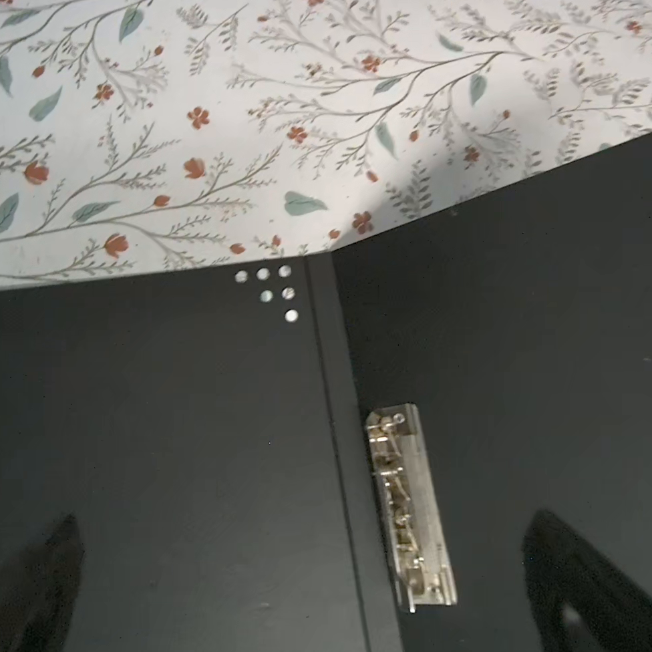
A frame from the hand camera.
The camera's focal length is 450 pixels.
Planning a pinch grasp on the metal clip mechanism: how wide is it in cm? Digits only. 3.3
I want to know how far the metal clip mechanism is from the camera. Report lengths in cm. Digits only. 27.0
